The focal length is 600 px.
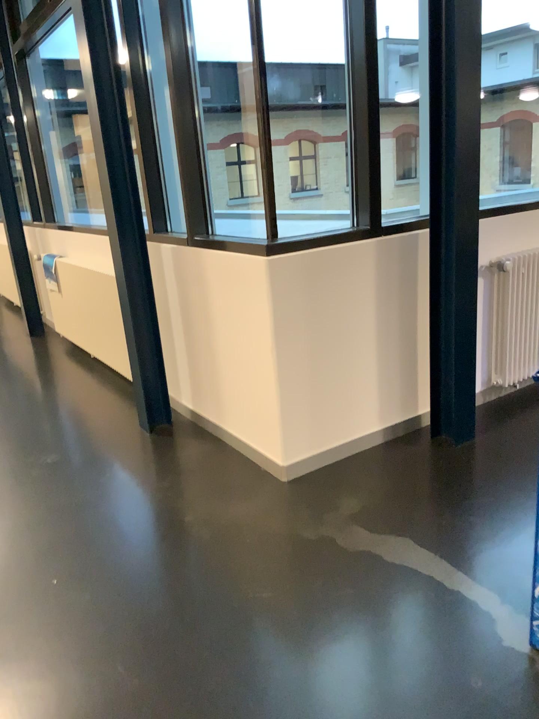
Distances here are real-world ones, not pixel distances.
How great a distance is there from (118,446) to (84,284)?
1.38m

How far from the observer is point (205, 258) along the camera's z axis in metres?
2.96

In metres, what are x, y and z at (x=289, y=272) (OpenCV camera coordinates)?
(0.09, -0.34, 2.59)

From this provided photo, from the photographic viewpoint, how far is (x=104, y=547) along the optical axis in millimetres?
2430

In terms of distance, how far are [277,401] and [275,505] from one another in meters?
0.46

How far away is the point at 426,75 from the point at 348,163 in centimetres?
50

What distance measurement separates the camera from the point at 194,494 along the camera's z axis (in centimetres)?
279

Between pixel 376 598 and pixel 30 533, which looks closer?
pixel 376 598

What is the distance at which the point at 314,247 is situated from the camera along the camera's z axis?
2643 mm

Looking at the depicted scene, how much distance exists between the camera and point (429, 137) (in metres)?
2.67

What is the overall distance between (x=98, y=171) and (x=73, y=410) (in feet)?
5.35

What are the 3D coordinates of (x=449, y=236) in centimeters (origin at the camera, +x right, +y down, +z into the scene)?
(84, -54, 277)

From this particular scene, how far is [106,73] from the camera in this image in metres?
3.03

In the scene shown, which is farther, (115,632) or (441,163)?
(441,163)

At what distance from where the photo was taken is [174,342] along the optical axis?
11.5 ft

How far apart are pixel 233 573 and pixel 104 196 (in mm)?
2014

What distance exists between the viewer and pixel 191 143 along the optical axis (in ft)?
9.88

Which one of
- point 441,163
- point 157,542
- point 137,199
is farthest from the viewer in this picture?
point 137,199

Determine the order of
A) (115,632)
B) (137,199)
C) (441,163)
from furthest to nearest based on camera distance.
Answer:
(137,199), (441,163), (115,632)

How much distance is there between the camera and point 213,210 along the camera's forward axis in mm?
3668

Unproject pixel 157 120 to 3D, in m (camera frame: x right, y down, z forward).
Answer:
(-0.62, -1.30, 3.35)

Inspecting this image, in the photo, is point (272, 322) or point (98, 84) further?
point (98, 84)

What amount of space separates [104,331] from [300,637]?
2860 millimetres
